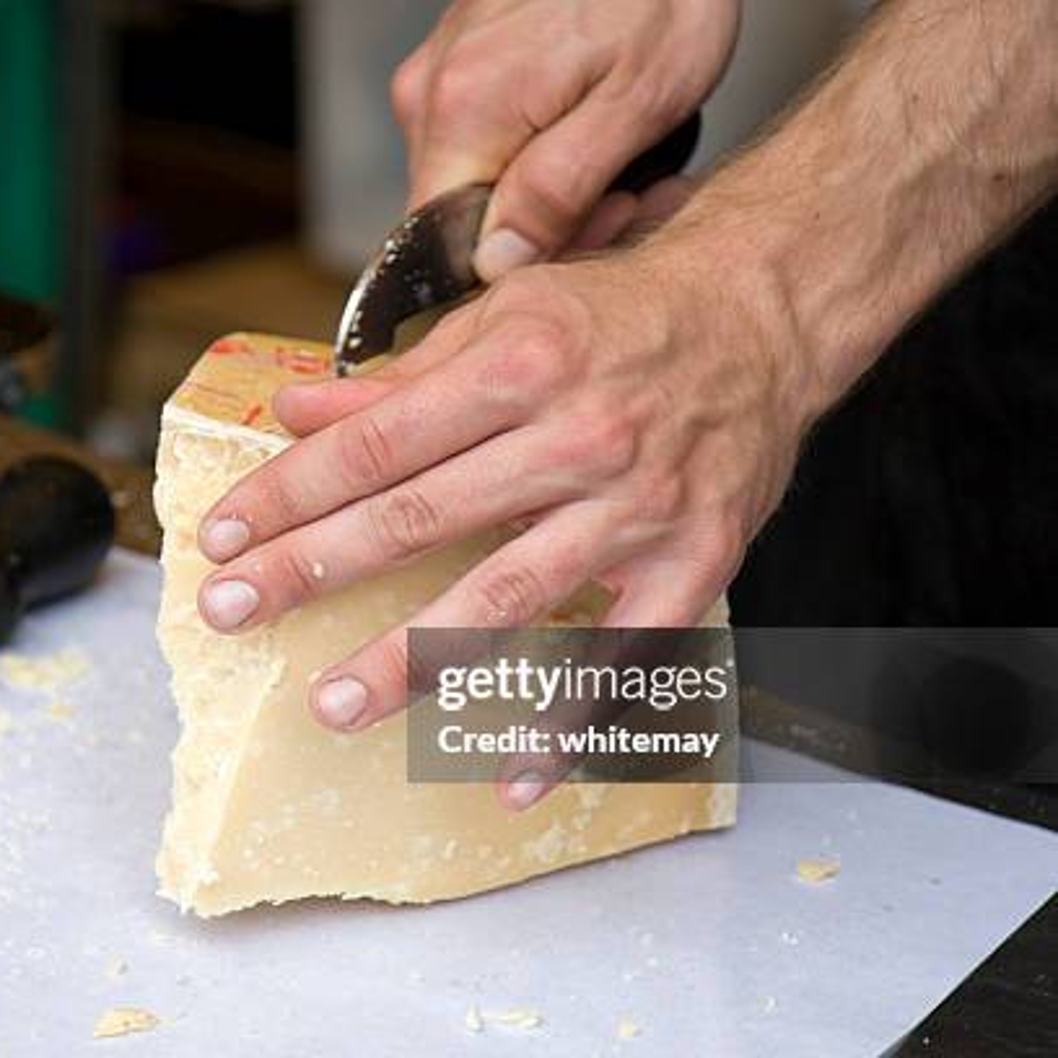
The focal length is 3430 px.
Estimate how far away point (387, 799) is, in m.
1.127
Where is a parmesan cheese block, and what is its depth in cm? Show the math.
Location: (312, 771)
Edge pixels: (162, 429), (468, 890)
Span in pixels = sqrt((468 - 162)^2 + (890 - 429)^2) = 553 px
Real span: about 18.1 cm
Distance from the camera = focal length * real span / span in pixels = 3430 * 18.1 / 553 = 112.3 cm
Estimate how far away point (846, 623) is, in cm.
142.8
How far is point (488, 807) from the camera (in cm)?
113.4
